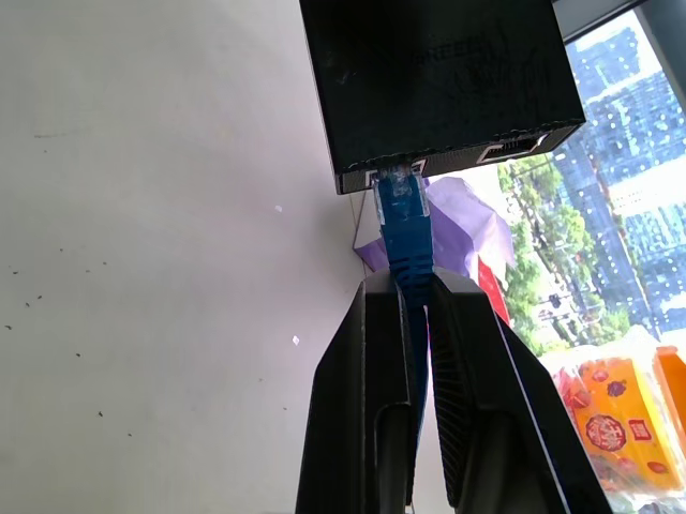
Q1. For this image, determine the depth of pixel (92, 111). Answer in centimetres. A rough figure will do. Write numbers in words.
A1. Twenty centimetres.

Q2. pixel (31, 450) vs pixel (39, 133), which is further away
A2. Pixel (39, 133).

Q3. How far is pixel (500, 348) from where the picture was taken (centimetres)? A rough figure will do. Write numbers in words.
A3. Seven centimetres.

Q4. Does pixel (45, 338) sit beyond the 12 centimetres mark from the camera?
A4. Yep.

